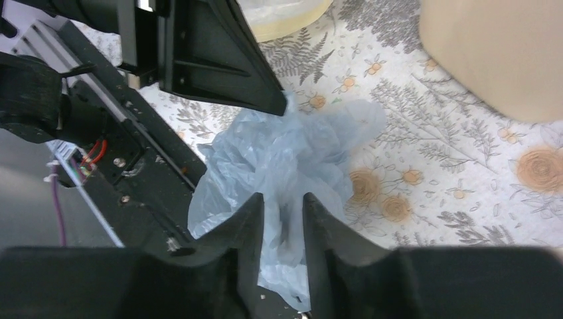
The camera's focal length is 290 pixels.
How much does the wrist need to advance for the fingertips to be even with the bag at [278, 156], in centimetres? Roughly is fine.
5

